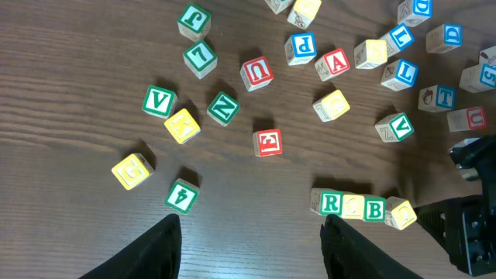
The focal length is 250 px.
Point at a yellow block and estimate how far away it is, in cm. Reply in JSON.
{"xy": [353, 201], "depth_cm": 31.9}
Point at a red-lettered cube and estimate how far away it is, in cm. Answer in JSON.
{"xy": [267, 140], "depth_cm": 30.5}
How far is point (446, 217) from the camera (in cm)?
27.1
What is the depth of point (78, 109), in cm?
30.1
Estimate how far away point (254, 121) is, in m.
0.34
